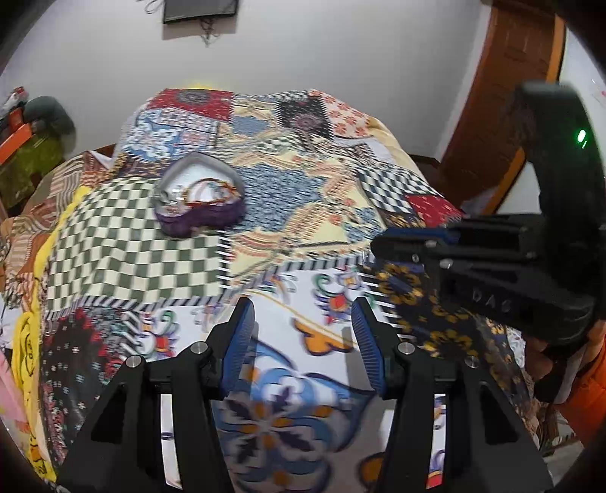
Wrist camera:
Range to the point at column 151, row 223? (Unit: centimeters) 21.3
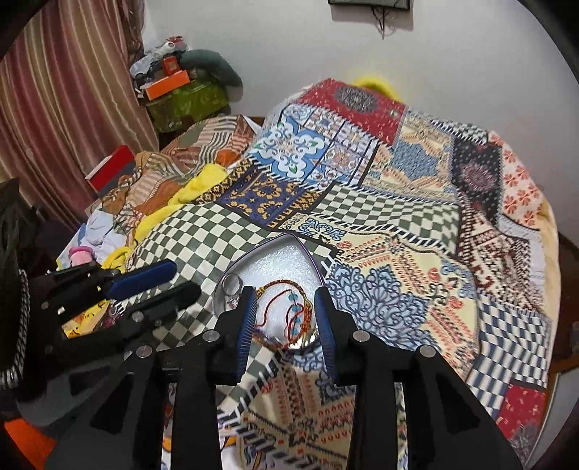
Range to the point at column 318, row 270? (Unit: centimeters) 19.1
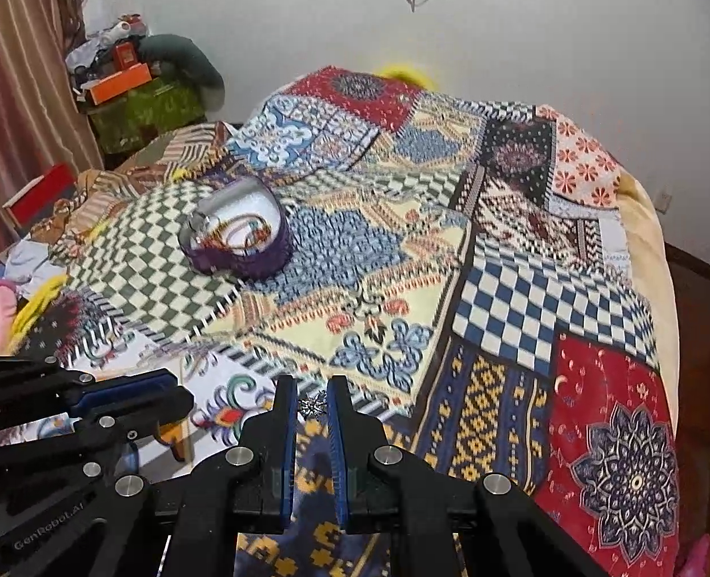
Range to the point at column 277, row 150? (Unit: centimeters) 51.9
